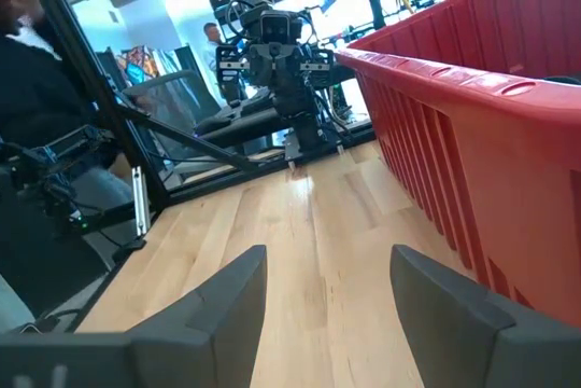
Calculate the end-effector-frame translation, excluding approach, that aligns the gripper with the bin at (x=529, y=195).

83 mm right and 6 mm up

How much more must the gripper move forward for its fingers to be level with the bin at (x=529, y=195)?

37 mm

